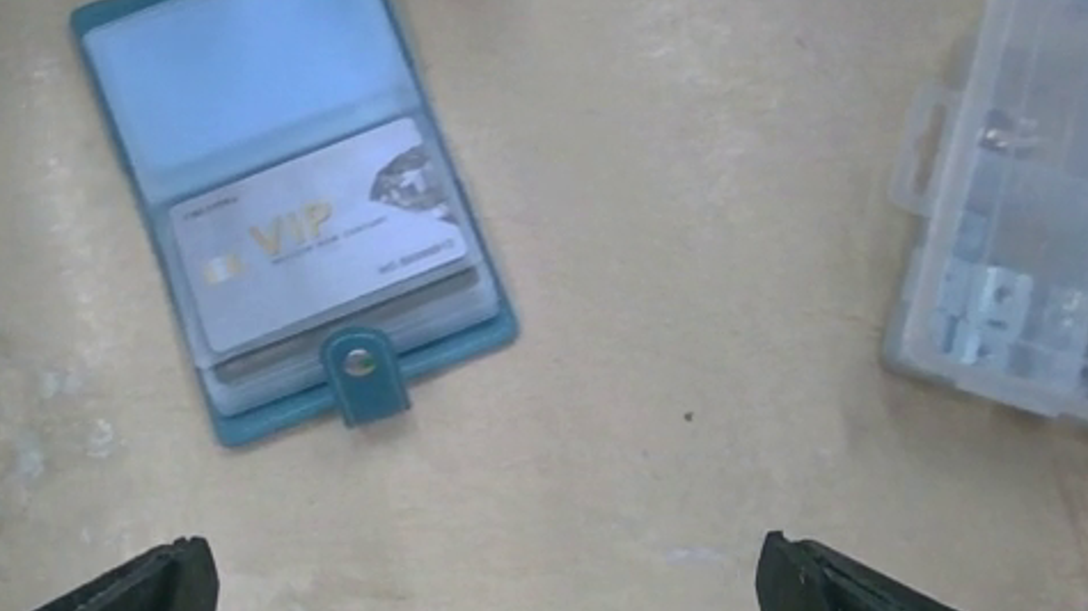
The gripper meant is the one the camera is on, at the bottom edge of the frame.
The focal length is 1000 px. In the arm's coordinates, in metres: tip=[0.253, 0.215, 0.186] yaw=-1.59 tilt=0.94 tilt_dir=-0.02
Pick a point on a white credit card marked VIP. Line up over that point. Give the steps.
White credit card marked VIP: pixel (330, 225)
Where the gripper would land: (481, 561)
Error right in the picture: about -0.049 m
Error up in the picture: about 0.106 m
Picture right, in the arm's axes = (cos(yaw), sin(yaw)) = (cos(-1.59), sin(-1.59)) = (-0.019, -1.000)
Picture up, in the arm's axes = (-sin(yaw), cos(yaw)) = (1.000, -0.019)
Move = error right * picture right + error up * picture up = -0.049 * (-0.019, -1.000) + 0.106 * (1.000, -0.019) = (0.107, 0.047) m
New position = tip + move = (0.253, 0.215) + (0.107, 0.047) = (0.360, 0.262) m
Length of the move = sqrt(0.107^2 + 0.047^2) = 0.117 m
Lined up to begin with (within 0.02 m)? 0.117 >= 0.02, so no
